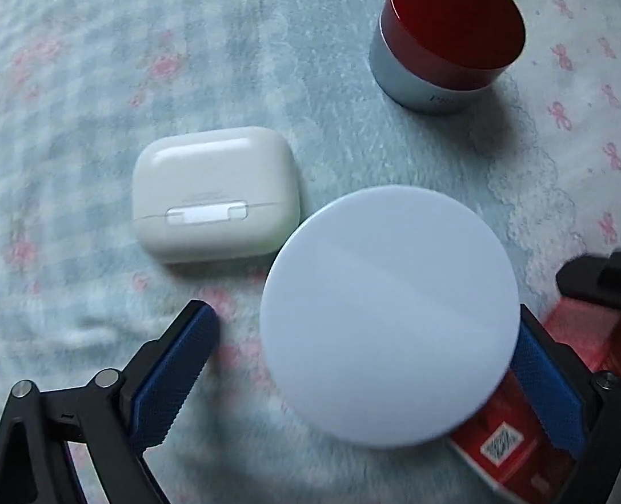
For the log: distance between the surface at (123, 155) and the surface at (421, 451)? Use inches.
6.4 in

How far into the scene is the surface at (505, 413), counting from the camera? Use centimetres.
9.9 cm

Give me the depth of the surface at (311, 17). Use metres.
0.126 m

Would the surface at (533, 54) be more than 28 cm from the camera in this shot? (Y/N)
N

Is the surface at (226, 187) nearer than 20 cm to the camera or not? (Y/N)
Y

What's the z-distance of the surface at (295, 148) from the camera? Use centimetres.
12.3 cm

